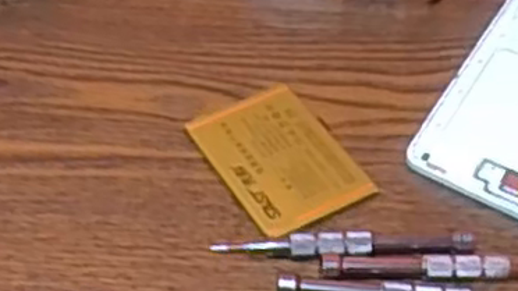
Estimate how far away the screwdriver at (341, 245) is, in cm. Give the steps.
Edges: (210, 245), (474, 245)
Actual size parallel to the image plane ≈ 10.7 cm
Size in the image = 474 - 210 = 264 px
Focal length ≈ 900 px
Depth = focal length * actual size / size in the image = 900 * 10.7 / 264 = 36.5 cm
